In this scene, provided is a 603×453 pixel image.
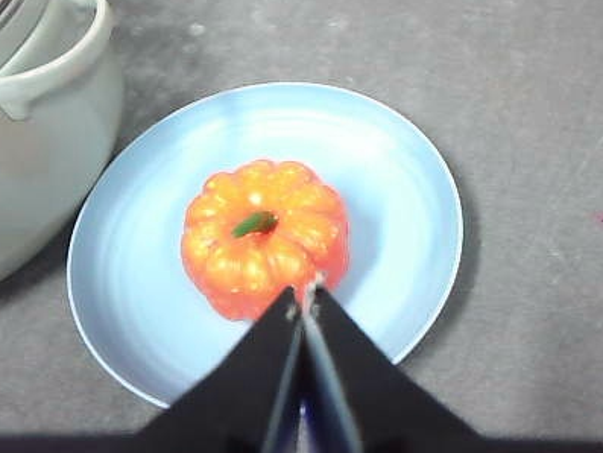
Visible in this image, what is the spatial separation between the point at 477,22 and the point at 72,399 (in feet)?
1.086

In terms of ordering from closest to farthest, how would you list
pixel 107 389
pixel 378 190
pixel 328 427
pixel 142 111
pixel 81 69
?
1. pixel 328 427
2. pixel 81 69
3. pixel 107 389
4. pixel 378 190
5. pixel 142 111

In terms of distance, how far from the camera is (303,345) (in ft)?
0.361

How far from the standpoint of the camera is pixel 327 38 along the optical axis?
17.88 inches

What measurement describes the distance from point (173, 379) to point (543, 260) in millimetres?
189

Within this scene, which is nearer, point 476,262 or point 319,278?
point 319,278

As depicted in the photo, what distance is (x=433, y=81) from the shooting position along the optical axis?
1.377 ft

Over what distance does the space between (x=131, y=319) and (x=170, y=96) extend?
0.529ft

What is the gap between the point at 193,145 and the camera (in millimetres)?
402

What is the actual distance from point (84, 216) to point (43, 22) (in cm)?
10.4

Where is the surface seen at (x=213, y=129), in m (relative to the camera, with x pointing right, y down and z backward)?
(-0.052, -0.057, -0.404)

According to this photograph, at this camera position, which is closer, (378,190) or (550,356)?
(550,356)

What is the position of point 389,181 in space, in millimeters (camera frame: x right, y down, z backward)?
(49, -25, -377)

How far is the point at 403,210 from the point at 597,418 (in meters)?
0.133

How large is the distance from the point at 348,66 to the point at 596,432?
0.834 ft

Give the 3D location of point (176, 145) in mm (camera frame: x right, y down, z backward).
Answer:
(-73, -48, -400)

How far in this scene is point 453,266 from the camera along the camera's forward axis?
0.320m

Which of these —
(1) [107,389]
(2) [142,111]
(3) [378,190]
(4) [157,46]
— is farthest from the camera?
(4) [157,46]

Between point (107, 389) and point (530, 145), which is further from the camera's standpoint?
point (530, 145)

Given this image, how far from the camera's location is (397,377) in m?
0.095

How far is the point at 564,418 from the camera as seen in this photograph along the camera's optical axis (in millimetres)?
302

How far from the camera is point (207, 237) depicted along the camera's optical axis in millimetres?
309

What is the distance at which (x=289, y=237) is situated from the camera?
305mm
